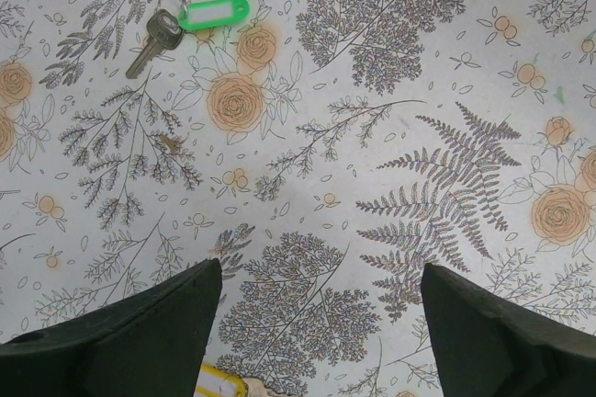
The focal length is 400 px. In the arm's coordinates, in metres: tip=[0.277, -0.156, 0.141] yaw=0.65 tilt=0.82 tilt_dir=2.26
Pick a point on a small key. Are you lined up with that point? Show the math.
Small key: pixel (261, 395)
Where the gripper would land, going straight down: (329, 240)
Gap right in the picture: about -0.051 m
Gap up in the picture: about -0.115 m
Picture right, in the arm's axes = (cos(yaw), sin(yaw)) = (cos(0.65), sin(0.65)) = (0.796, 0.605)
Picture up, in the arm's axes = (-sin(yaw), cos(yaw)) = (-0.605, 0.796)
Move = gap right * picture right + gap up * picture up = -0.051 * (0.796, 0.605) + (-0.115) * (-0.605, 0.796) = (0.029, -0.122) m
Goal = tip + move = (0.277, -0.156) + (0.029, -0.122) = (0.306, -0.278) m
Distance to move = sqrt(0.029^2 + (-0.122)^2) = 0.125 m
Lined up (within 0.02 m)? 0.125 >= 0.02, so no
